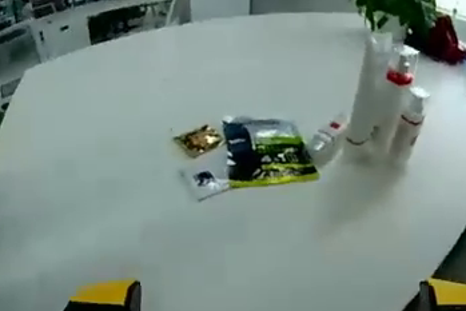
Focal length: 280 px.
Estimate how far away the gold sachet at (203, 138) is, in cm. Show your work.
Actual size: about 6.3 cm
Edges: (182, 148), (219, 132)
Size in pixels = sqrt((219 - 182)^2 + (148 - 132)^2) = 40 px
Depth = focal length * actual size / size in pixels = 280 * 6.3 / 40 = 44.1 cm
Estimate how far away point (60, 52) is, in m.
1.64
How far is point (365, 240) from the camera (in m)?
0.30
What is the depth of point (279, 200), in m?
0.34
